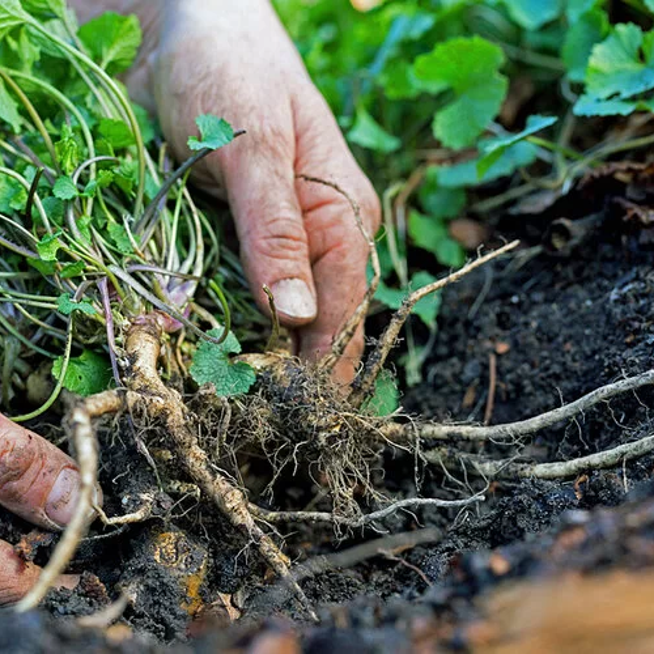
Prompt: What would the dirt-covered root at (192,450) measure tip to tip? No need to be exact.
Response: I'd say 4 inches.

Prompt: what's the real distance the dirt-covered root at (192,450) to the root at (538,420)
No need to be exact.
Response: Somewhere around 5 inches.

Prompt: What is the distance between the camera and the root at (538,420)? No need to be exact.
Response: The camera is 15 inches from the root at (538,420).

